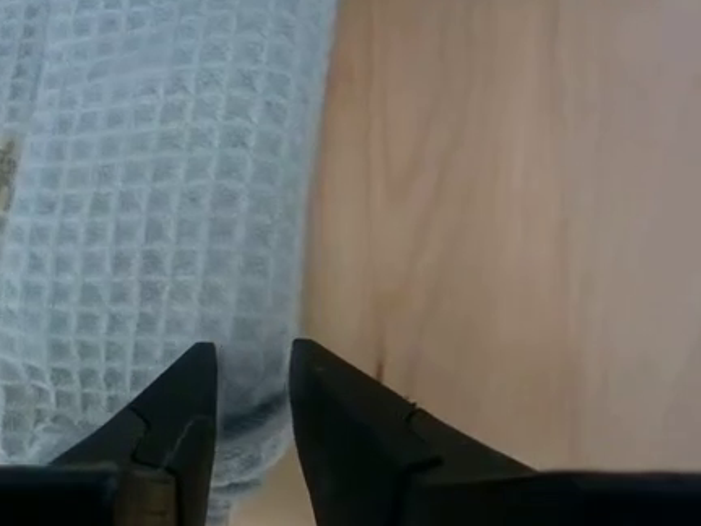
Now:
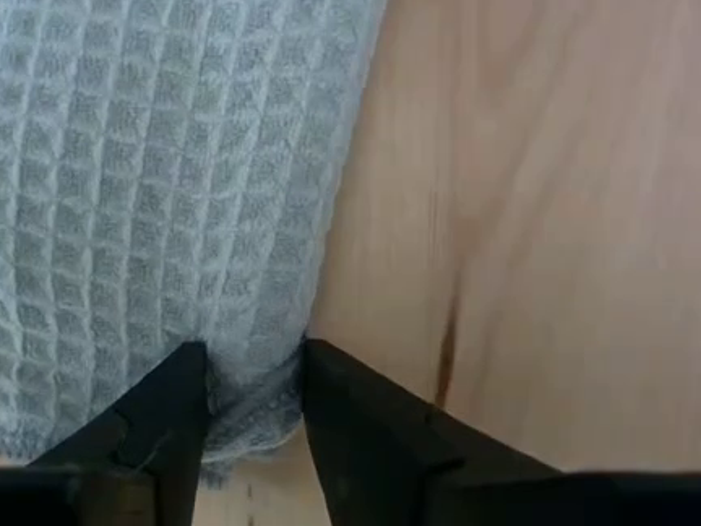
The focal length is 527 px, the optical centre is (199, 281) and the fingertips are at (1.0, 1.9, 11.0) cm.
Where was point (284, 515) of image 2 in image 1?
out of view
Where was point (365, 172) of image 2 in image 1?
[312, 268]
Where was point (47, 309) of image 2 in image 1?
[73, 368]
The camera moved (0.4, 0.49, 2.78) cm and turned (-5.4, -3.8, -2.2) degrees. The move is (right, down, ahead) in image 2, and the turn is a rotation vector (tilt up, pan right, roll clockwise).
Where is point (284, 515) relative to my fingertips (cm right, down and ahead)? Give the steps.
Same point in image 1: out of view, so can't triangulate
Estimated depth ≈ 11.3 cm
Right of the camera = (x - centre x) · depth / focal length = (284 - 199) · 11.3 / 527 = 1.8 cm
Down from the camera = (y - centre y) · depth / focal length = (515 - 281) · 11.3 / 527 = 5.0 cm
Offset = (right, down, depth) - fingertips = (1.8, 5.0, 11.3) - (1.0, 1.9, 11.0) = (0.8, 3.1, 0.3) cm
If I closed now, would that point be between the fingertips? no
